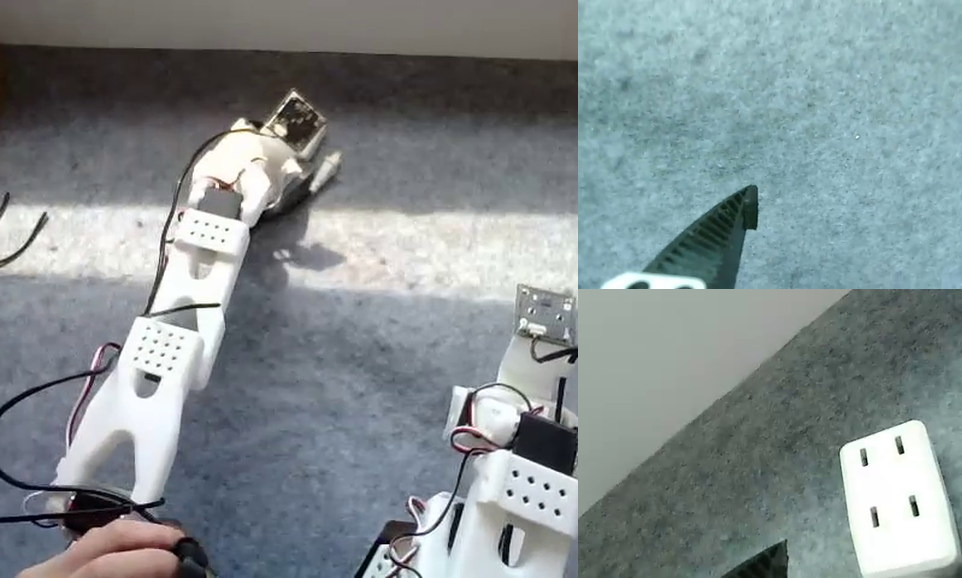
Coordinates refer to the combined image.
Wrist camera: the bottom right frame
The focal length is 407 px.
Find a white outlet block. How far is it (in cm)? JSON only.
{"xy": [900, 504], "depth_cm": 11.3}
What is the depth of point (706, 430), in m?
0.204
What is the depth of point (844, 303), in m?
0.206
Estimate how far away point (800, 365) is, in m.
0.197
